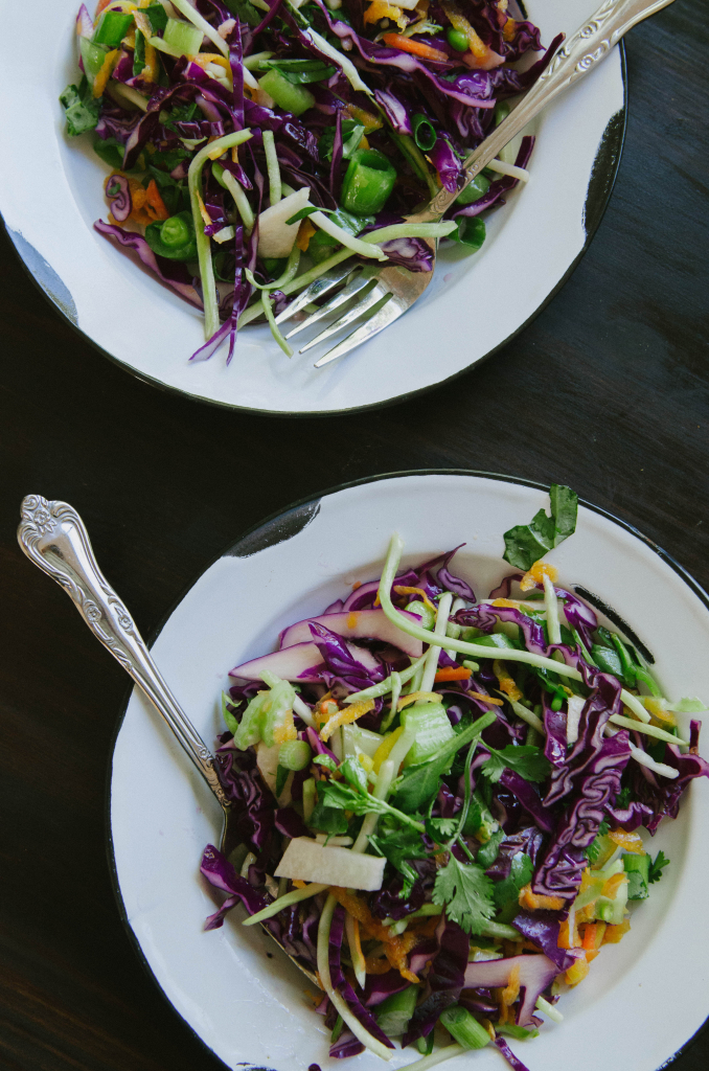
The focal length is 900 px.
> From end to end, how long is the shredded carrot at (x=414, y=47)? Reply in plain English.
Physically, the shredded carrot at (x=414, y=47) is about 2.3 centimetres in length.
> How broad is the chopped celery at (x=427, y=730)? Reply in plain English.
The estimated width of the chopped celery at (x=427, y=730) is 1.8 centimetres.
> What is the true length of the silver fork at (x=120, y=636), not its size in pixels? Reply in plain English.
The span of the silver fork at (x=120, y=636) along its longest direction is 19.6 centimetres.
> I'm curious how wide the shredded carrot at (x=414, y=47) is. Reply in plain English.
The width of the shredded carrot at (x=414, y=47) is 0.5 centimetres.
